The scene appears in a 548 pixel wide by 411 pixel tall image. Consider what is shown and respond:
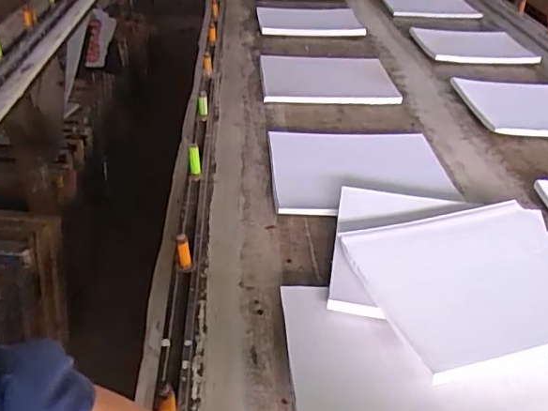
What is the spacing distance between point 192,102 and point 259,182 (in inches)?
11.89

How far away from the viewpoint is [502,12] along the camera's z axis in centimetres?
162.0

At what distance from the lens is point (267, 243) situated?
0.686 m

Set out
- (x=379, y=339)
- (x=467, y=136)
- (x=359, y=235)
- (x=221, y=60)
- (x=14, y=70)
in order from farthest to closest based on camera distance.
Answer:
(x=221, y=60) → (x=14, y=70) → (x=467, y=136) → (x=359, y=235) → (x=379, y=339)

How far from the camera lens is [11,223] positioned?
1.384 m

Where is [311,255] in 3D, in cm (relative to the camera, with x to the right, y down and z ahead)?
(4.7, 6.4, 67.9)

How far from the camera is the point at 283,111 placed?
3.320 feet

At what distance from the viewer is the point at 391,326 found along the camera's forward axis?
0.551 m

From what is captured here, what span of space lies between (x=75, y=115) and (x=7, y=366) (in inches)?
67.41

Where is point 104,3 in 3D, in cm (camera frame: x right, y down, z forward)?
(-74.9, -89.8, 243.8)

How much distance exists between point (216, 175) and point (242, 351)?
32.1 centimetres

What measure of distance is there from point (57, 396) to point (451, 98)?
3.198ft

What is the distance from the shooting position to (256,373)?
1.710 feet

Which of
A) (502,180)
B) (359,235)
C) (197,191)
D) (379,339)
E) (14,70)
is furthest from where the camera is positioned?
(14,70)

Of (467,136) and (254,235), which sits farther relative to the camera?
(467,136)

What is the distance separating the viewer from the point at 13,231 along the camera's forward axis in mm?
1364

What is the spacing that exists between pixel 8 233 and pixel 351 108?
90.6 cm

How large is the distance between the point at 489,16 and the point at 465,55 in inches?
18.98

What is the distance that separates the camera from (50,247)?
141.9cm

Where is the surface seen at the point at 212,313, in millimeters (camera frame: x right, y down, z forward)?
(-66, 116, 582)

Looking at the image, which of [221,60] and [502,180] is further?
[221,60]

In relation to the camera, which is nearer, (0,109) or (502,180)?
(502,180)

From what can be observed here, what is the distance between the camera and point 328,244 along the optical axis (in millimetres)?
713
